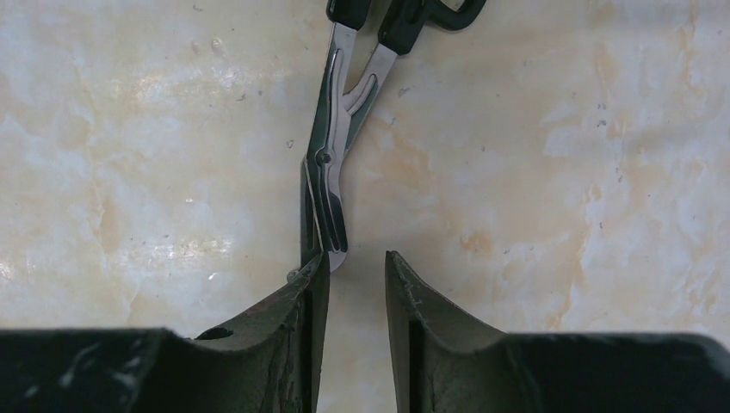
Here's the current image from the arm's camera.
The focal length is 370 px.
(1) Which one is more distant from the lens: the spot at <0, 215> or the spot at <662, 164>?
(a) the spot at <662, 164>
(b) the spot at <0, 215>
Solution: a
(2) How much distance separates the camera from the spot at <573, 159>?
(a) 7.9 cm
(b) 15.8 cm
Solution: b
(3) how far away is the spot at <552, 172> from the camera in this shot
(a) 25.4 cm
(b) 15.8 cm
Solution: b
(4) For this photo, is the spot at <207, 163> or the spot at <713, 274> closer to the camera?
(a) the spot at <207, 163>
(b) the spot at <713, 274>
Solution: a
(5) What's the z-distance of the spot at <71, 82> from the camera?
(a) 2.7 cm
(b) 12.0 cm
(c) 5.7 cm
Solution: b
